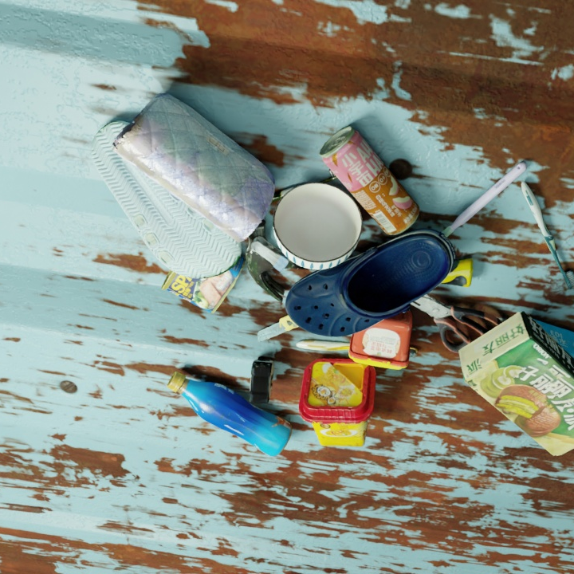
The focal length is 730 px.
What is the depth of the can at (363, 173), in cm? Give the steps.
Edge pixels: (331, 136), (409, 228)
Actual size ≈ 15.6 cm
Size in pixels = √((409 - 331)² + (228 - 136)²) = 121 px
Distance = focal length × actual size / size in pixels = 730 × 15.6 / 121 = 94.1 cm
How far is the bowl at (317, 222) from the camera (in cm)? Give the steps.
Edge pixels: (273, 225), (362, 225)
Actual size ≈ 11.9 cm
Size in pixels = 362 - 273 = 89 px
Distance = focal length × actual size / size in pixels = 730 × 11.9 / 89 = 97.6 cm
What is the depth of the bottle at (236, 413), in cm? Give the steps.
Edge pixels: (170, 378), (286, 442)
Actual size ≈ 22.0 cm
Size in pixels = √((286 - 170)² + (442 - 378)²) = 132 px
Distance = focal length × actual size / size in pixels = 730 × 22.0 / 132 = 121.7 cm
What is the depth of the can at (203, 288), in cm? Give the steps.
Edge pixels: (161, 286), (241, 270)
Actual size ≈ 11.8 cm
Size in pixels = √((241 - 161)² + (286 - 270)²) = 82 px
Distance = focal length × actual size / size in pixels = 730 × 11.8 / 82 = 105.0 cm
